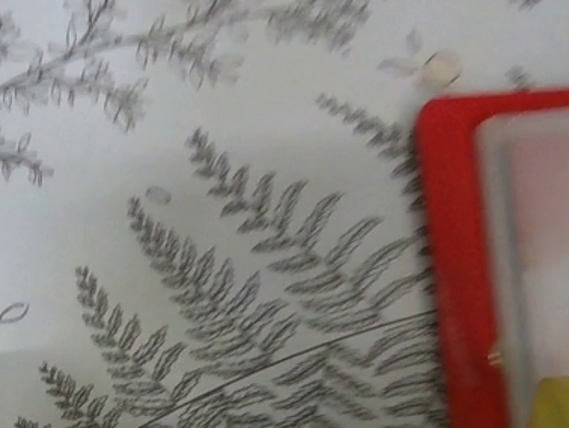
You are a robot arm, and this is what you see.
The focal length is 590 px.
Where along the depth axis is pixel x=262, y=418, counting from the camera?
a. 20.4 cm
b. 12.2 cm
b. 12.2 cm
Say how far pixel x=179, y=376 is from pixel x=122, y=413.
1.4 cm.
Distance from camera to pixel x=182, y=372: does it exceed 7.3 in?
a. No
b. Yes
a. No
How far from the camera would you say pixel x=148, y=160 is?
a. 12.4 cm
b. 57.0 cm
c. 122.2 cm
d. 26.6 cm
a. 12.4 cm
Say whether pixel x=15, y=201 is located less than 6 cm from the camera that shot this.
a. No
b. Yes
a. No
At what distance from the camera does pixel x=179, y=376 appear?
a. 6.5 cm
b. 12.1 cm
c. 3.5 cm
b. 12.1 cm
